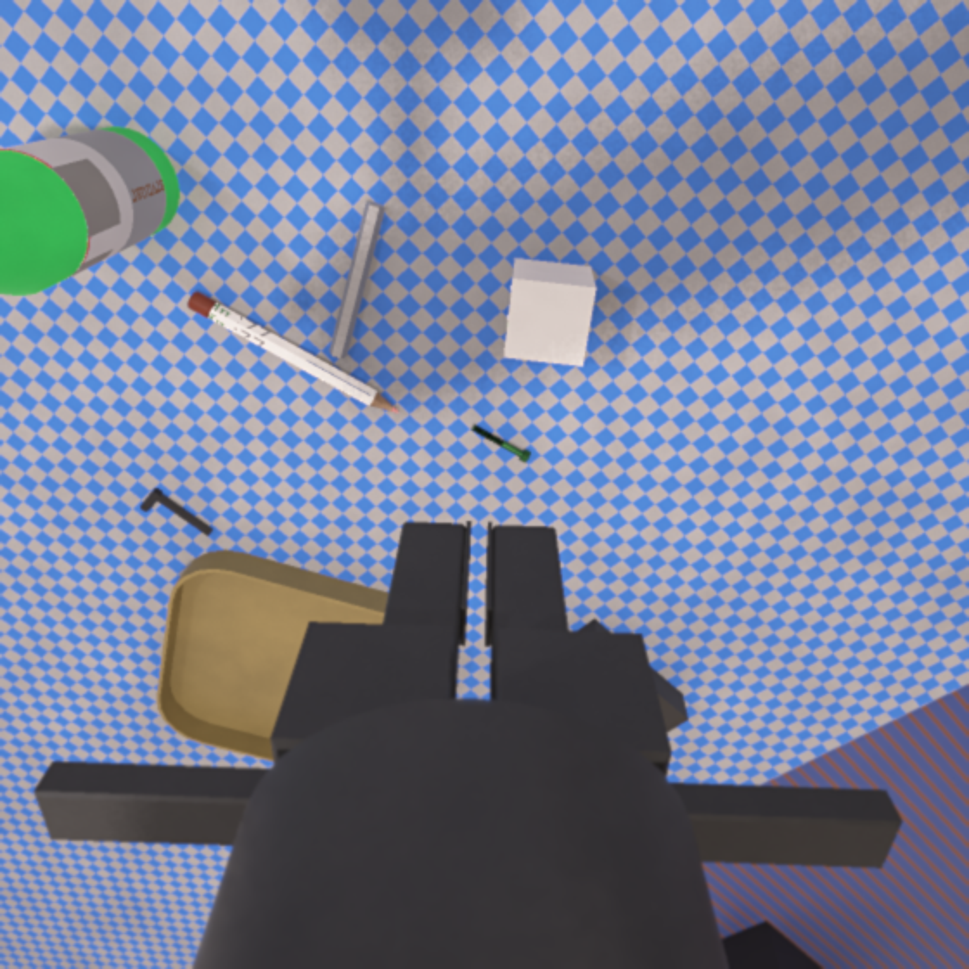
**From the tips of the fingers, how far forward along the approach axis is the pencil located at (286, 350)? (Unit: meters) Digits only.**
0.209

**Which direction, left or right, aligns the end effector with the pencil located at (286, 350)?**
left

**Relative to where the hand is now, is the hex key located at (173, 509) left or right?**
left

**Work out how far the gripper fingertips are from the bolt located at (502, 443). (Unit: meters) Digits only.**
0.224

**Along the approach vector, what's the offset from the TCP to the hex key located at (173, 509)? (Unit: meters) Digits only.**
0.218

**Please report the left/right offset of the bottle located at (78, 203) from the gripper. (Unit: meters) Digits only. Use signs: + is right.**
-0.141

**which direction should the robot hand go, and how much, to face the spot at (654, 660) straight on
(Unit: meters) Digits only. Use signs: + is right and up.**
(+0.100, -0.223)

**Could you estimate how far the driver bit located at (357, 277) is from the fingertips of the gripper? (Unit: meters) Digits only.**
0.216

